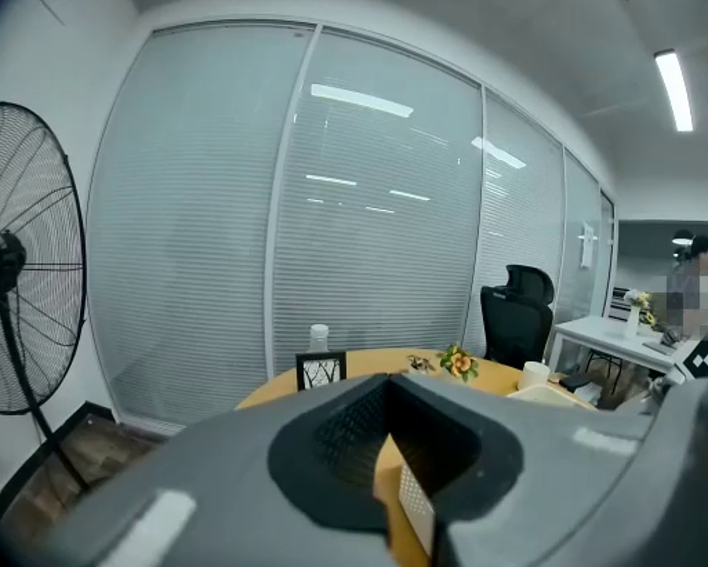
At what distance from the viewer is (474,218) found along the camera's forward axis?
1006mm

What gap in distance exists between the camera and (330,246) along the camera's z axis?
900mm

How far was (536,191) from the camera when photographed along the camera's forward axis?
1066 mm

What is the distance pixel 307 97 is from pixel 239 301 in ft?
3.183

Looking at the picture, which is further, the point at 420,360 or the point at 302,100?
the point at 302,100

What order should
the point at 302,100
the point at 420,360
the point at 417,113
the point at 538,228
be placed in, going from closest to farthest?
the point at 420,360, the point at 302,100, the point at 417,113, the point at 538,228

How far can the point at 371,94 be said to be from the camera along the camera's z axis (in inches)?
31.38

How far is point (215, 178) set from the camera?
759mm

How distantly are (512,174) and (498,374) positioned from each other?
1223mm

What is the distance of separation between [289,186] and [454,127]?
37.31 inches

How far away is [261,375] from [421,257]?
0.971m

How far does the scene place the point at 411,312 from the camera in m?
1.026

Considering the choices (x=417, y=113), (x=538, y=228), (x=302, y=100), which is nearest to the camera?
(x=302, y=100)

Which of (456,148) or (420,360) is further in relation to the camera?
(456,148)

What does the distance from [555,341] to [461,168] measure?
52.49 inches

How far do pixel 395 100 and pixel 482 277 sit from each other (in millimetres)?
1095

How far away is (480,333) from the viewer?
1142 mm

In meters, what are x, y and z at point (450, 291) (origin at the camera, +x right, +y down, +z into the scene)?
(0.521, 0.049, 1.051)

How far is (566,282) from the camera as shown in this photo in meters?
1.292

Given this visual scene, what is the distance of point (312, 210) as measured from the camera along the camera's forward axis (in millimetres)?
860

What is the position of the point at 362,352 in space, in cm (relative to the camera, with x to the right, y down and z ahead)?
(2.8, 25.9, 76.5)

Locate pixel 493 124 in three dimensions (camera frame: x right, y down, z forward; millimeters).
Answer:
(856, -1010, 926)
